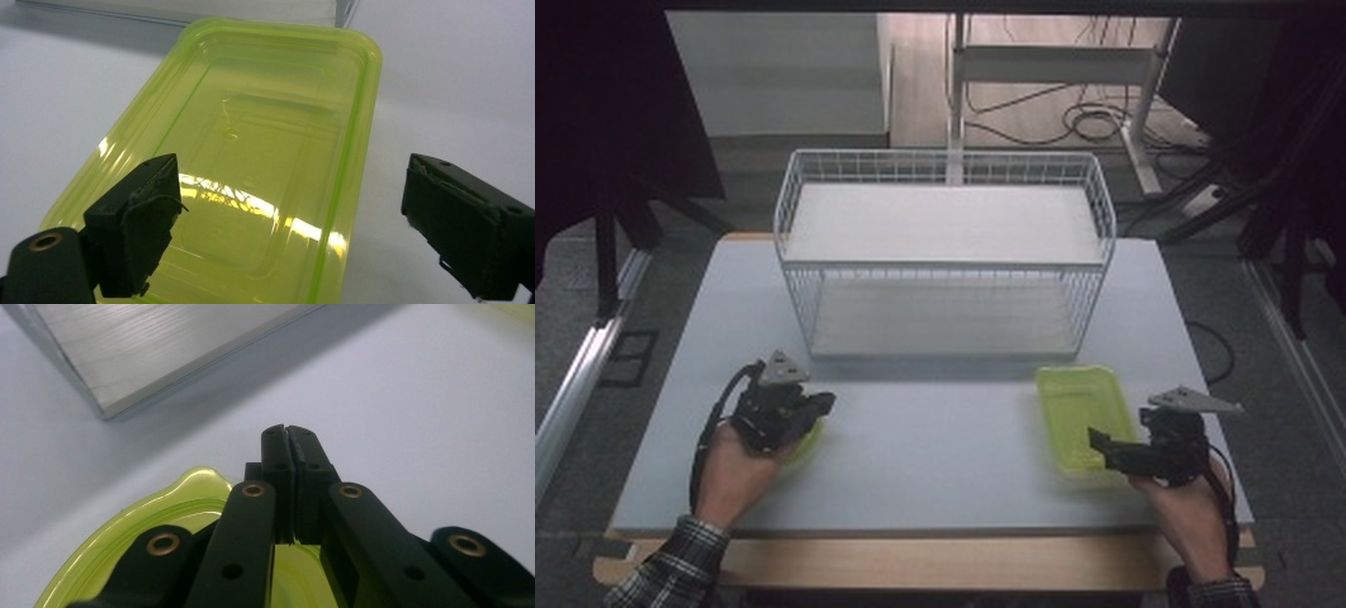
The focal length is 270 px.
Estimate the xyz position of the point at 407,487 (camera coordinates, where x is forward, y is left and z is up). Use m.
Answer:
(0.172, -0.088, -0.020)

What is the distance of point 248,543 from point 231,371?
0.169 m

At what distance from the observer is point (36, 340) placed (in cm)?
20.4

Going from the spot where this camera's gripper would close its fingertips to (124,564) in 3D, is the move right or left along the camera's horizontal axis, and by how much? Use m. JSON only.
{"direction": "left", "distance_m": 0.040}

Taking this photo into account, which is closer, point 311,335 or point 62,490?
point 62,490

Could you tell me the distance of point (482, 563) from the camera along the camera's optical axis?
0.056 m

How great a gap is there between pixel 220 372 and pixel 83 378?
91mm

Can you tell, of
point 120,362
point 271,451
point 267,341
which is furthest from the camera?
point 267,341

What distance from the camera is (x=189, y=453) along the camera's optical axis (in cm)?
17.5

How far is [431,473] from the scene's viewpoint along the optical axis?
17.8 centimetres

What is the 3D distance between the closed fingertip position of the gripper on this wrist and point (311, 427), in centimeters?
8.2

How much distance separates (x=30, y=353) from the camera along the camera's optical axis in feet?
0.656

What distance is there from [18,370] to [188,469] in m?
0.147

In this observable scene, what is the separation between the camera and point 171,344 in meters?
0.199

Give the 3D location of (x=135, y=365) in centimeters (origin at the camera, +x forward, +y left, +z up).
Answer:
(18.8, 9.1, 6.2)

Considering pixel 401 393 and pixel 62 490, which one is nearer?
pixel 62 490

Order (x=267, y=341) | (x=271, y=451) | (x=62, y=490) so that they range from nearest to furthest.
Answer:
(x=271, y=451) → (x=62, y=490) → (x=267, y=341)

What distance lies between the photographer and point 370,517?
0.067m

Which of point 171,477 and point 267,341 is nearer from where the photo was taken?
point 171,477

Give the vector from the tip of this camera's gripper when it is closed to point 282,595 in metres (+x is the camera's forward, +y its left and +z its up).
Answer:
(0.018, 0.003, -0.064)

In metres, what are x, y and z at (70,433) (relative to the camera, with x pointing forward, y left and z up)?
(0.177, 0.128, 0.015)

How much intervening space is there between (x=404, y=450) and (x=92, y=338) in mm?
235

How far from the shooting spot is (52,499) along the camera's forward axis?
15.7 centimetres

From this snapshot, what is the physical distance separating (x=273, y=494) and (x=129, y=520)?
0.102m

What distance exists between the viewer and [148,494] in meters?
0.161

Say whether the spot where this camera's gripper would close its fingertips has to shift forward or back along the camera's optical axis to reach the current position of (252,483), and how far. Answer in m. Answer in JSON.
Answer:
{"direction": "back", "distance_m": 0.029}

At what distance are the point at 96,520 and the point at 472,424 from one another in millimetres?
256
